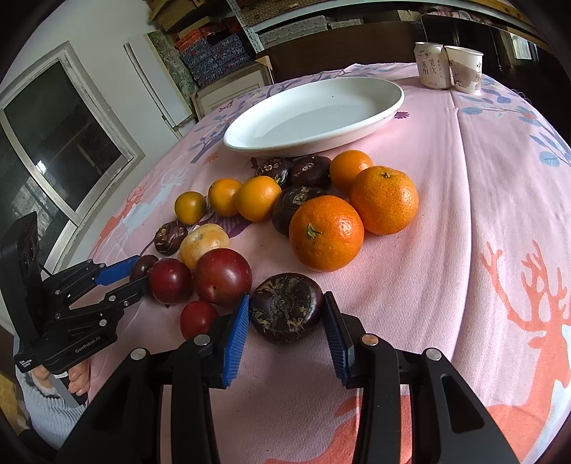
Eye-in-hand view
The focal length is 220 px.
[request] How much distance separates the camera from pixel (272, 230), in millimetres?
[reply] 181 millimetres
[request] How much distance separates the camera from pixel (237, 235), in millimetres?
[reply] 195 millimetres
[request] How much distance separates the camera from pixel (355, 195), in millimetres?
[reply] 126 millimetres
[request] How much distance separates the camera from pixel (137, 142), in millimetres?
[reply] 1039 millimetres
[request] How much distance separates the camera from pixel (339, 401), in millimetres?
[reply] 86 millimetres
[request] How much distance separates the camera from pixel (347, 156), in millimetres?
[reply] 156 millimetres
